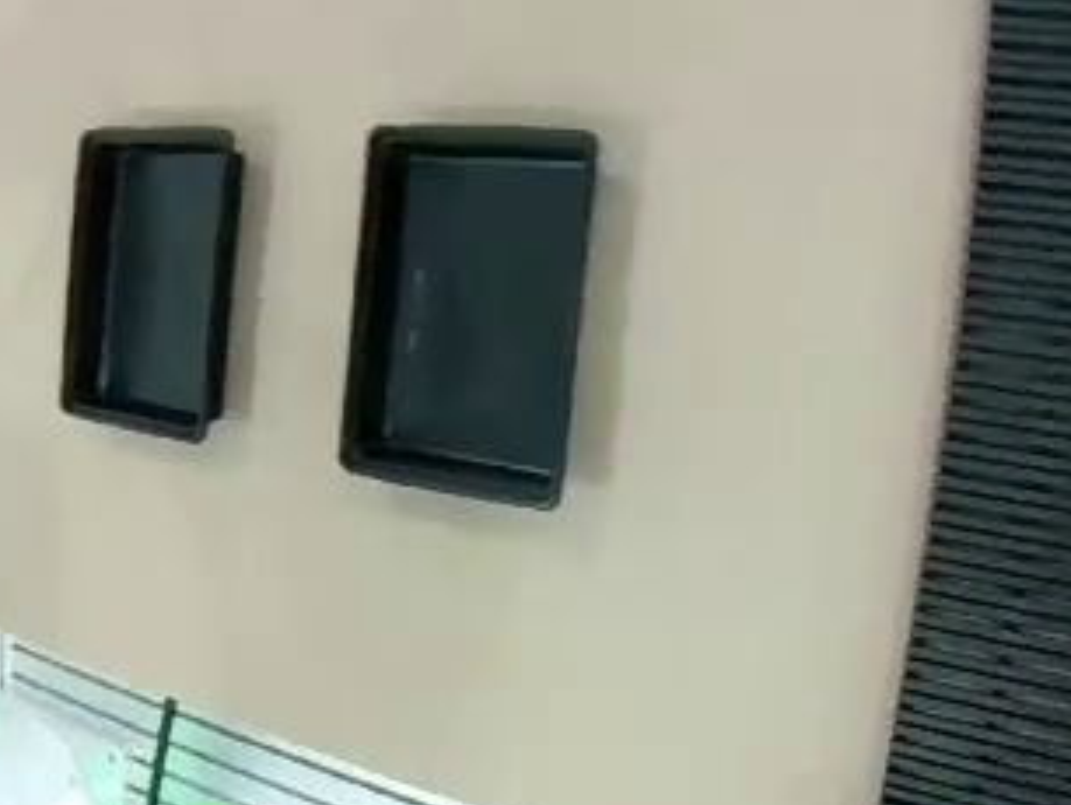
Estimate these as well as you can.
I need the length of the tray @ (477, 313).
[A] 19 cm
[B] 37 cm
A

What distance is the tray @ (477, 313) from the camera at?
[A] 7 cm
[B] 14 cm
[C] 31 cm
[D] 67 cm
D

